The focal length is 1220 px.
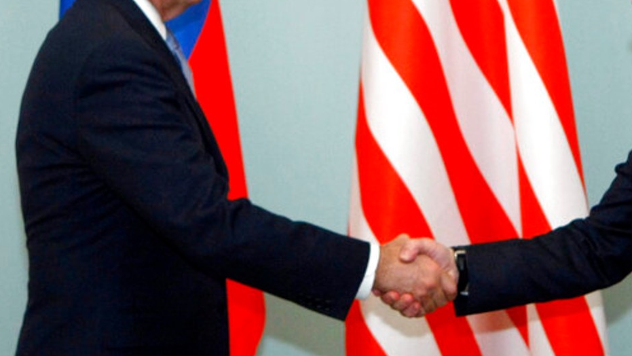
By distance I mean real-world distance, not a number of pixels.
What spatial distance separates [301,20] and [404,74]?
2.39 ft

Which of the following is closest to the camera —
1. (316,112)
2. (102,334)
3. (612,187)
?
(102,334)

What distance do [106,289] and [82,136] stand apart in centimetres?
28

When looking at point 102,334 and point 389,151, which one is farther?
point 389,151

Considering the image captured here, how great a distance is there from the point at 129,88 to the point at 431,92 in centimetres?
94

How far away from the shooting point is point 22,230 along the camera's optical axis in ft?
11.8

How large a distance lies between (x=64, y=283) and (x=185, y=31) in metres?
1.01

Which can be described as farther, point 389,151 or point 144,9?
point 389,151

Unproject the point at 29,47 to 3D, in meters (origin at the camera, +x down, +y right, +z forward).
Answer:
(-0.37, -0.80, 3.54)

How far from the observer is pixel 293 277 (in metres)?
2.47

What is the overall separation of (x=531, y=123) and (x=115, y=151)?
1.16 metres

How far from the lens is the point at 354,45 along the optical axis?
3.62 m

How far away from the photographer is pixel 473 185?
10.1ft

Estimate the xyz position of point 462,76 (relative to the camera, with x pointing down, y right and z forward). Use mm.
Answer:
(-257, 371, 3082)

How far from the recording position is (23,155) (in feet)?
7.87

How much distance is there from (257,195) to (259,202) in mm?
21

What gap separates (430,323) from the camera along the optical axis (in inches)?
119

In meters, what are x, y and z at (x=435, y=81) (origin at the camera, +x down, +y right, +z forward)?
(-0.24, 0.29, 3.01)

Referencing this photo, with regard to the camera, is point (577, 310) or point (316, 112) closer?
point (577, 310)

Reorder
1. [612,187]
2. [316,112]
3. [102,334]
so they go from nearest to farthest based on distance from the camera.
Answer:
1. [102,334]
2. [612,187]
3. [316,112]

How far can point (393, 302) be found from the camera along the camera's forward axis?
274 cm

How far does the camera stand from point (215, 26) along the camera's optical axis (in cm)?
315

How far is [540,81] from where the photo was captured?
3.00m
